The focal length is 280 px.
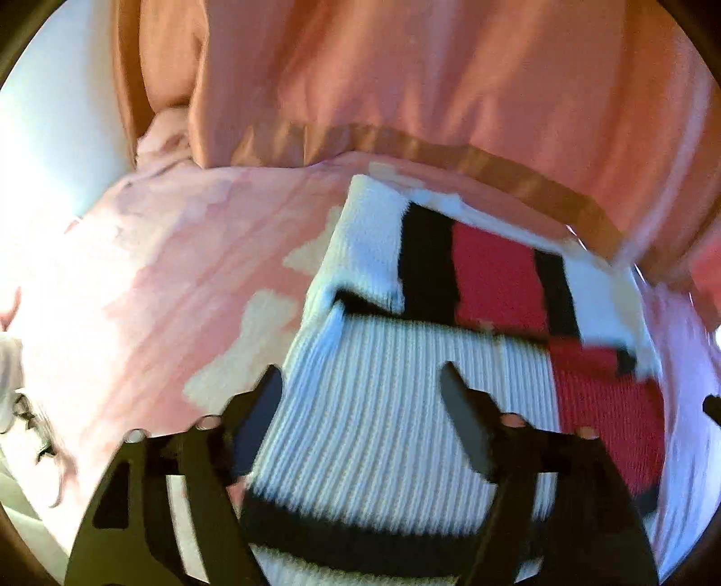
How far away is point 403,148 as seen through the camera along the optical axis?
367 millimetres

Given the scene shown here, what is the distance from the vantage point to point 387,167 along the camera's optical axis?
389mm

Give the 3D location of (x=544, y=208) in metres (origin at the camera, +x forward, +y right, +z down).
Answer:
(0.377, 0.306, -0.142)

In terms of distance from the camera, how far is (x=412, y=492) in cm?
14.2

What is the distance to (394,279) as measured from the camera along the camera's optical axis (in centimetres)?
23.5

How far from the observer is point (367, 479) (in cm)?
14.6

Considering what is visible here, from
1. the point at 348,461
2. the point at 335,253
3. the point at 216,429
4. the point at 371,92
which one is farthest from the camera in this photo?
the point at 371,92

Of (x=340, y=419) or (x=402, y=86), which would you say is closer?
(x=340, y=419)

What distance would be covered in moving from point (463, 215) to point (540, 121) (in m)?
0.181

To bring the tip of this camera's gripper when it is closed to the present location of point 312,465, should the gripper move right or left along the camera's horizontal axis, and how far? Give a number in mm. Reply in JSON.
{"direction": "left", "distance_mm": 30}

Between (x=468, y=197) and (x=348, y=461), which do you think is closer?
(x=348, y=461)

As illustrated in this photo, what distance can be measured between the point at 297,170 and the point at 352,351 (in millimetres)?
283

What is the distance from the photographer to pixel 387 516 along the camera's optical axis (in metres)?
0.130

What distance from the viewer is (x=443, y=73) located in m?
0.248

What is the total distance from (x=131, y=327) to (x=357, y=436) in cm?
22.7

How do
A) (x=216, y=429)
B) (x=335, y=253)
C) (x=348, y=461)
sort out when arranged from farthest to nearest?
(x=335, y=253) > (x=348, y=461) > (x=216, y=429)

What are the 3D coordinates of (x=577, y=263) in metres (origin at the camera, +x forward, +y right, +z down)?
(0.304, 0.305, -0.044)

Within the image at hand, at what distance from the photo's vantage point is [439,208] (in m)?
0.328

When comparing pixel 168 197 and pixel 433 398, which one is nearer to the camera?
pixel 433 398

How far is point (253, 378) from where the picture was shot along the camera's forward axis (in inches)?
7.66

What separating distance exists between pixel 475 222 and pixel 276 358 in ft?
0.923

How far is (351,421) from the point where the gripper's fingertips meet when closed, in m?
0.063

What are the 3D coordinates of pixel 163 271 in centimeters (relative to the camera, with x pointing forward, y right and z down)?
(24.2, -20.8, -2.4)

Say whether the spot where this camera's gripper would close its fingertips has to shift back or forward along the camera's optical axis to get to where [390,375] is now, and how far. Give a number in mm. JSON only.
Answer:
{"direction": "forward", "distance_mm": 64}

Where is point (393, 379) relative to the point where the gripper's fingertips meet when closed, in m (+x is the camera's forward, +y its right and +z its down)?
(0.063, 0.024, 0.026)

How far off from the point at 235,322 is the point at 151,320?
0.091 m

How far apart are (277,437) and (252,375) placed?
0.057 meters
